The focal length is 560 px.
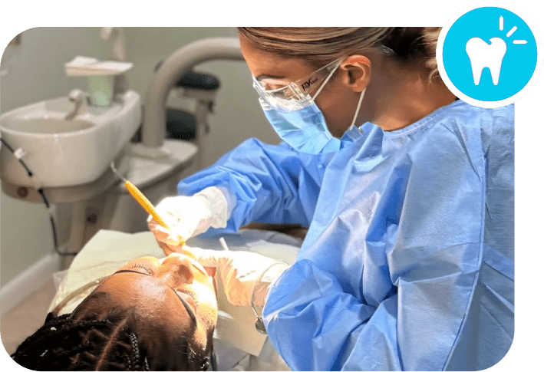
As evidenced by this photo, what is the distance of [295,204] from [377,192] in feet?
1.27

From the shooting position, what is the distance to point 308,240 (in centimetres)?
145

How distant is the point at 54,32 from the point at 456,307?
45.3 inches

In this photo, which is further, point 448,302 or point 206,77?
point 206,77

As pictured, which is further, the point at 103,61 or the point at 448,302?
the point at 103,61

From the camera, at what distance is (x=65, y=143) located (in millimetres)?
1461

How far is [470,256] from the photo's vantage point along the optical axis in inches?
45.4

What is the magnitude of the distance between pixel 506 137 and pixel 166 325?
0.87m

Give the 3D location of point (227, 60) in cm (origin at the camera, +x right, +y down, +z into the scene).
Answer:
(-12, -33, 145)

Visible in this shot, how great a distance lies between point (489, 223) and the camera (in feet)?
3.99

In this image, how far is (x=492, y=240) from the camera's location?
1217 millimetres

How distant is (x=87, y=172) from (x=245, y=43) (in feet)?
1.76

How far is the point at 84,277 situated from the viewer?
1465mm

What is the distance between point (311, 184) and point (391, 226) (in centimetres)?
41

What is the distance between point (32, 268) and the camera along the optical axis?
147 cm

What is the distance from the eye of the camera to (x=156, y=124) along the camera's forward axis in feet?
5.01

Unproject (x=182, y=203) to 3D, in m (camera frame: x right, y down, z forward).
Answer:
(-0.24, 0.05, 1.49)

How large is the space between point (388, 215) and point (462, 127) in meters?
0.25

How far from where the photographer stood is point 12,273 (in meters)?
1.45

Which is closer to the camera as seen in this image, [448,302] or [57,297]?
[448,302]

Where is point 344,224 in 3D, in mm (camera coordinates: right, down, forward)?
(173, 92, 1344)
